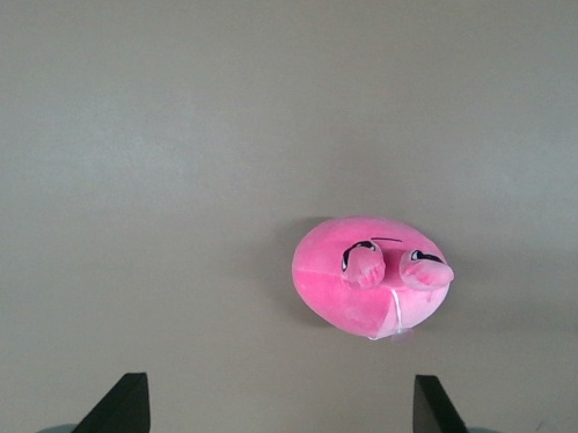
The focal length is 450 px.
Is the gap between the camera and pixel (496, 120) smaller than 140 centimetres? Yes
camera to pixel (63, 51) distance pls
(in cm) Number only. 61.3
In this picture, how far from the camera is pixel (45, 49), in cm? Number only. 61.2
